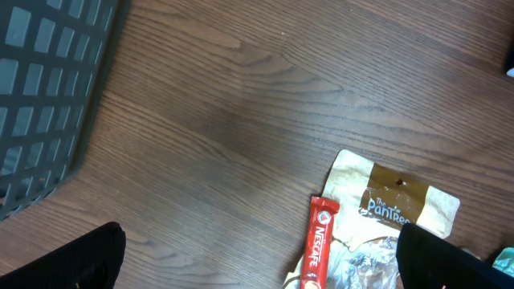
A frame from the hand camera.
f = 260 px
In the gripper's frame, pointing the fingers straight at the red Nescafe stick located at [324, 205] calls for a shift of 3.1 in right and 5.1 in down.
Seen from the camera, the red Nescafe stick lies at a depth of 12.1 in.
